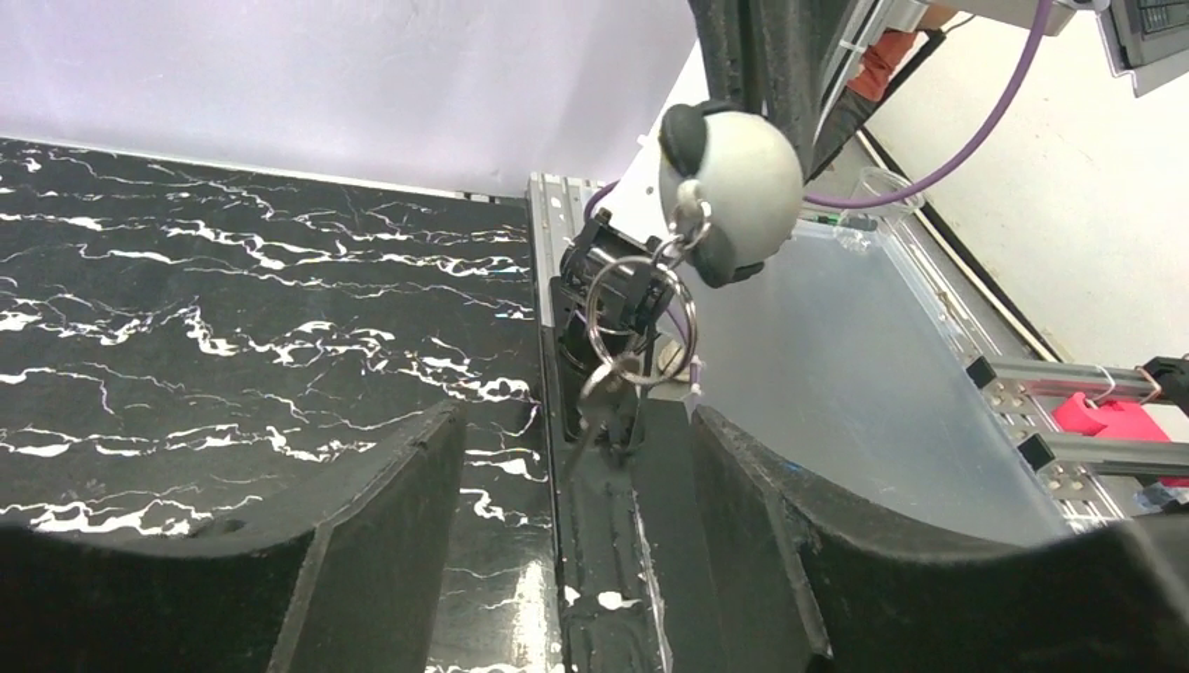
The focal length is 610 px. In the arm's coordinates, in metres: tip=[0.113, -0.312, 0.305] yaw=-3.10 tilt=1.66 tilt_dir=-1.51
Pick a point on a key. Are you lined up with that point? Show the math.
Key: at (605, 391)
Going straight down, the gripper lands at: (573, 414)
Error right in the picture: about 0.097 m
Error up in the picture: about 0.257 m
Picture right, in the arm's axes = (cos(yaw), sin(yaw)) = (cos(-3.10), sin(-3.10)) = (-0.999, -0.042)
Picture up, in the arm's axes = (-sin(yaw), cos(yaw)) = (0.042, -0.999)
Move = error right * picture right + error up * picture up = 0.097 * (-0.999, -0.042) + 0.257 * (0.042, -0.999) = (-0.086, -0.261) m
Target = tip + move = (0.113, -0.312) + (-0.086, -0.261) = (0.027, -0.573) m
Distance to move = sqrt((-0.086)^2 + (-0.261)^2) = 0.275 m
Lined up (within 0.02 m)? 0.275 >= 0.02, so no
